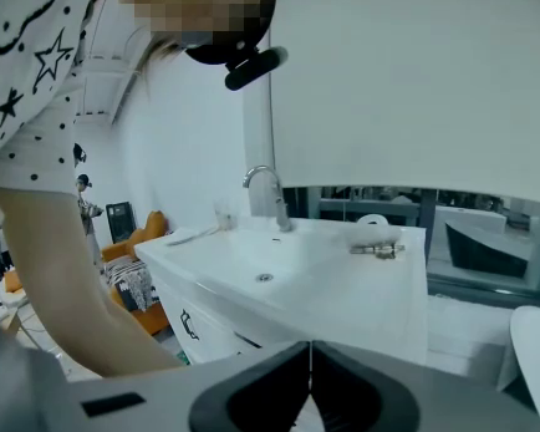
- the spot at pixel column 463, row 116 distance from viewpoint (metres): 0.42
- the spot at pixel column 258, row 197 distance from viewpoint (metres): 0.99
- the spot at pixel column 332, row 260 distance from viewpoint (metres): 0.47
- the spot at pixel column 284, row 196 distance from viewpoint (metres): 1.13
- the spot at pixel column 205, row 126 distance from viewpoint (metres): 1.09
